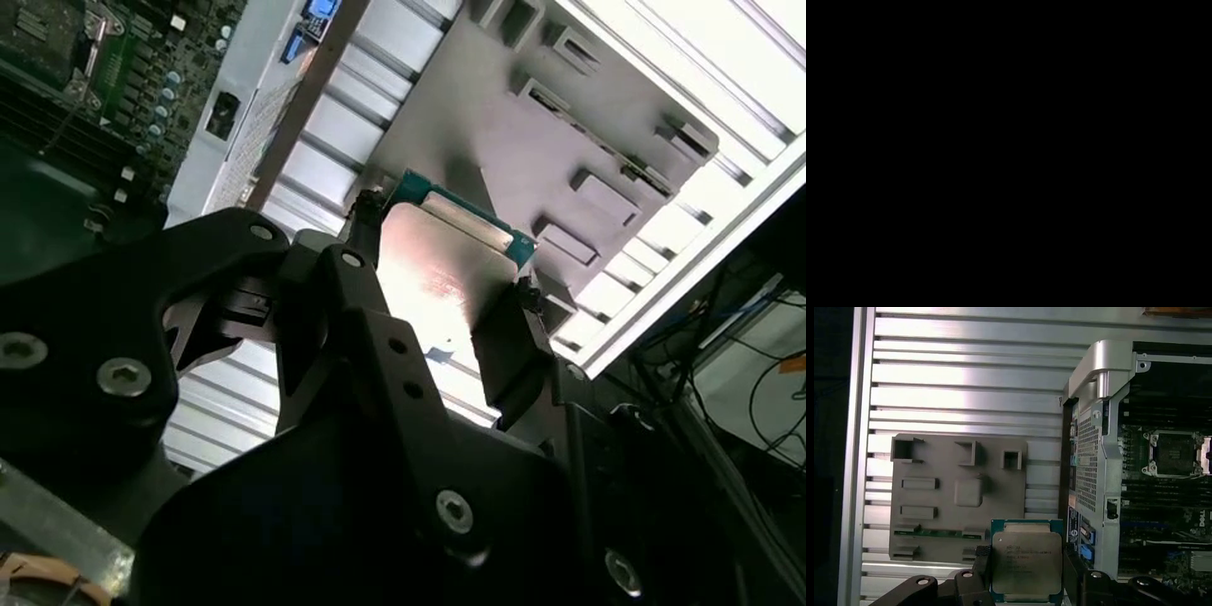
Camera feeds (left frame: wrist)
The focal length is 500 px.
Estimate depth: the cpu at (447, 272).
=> 15.0 cm.
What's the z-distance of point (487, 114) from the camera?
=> 36.5 cm.
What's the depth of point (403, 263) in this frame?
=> 14.5 cm.
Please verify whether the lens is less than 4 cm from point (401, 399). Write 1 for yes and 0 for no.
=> 0
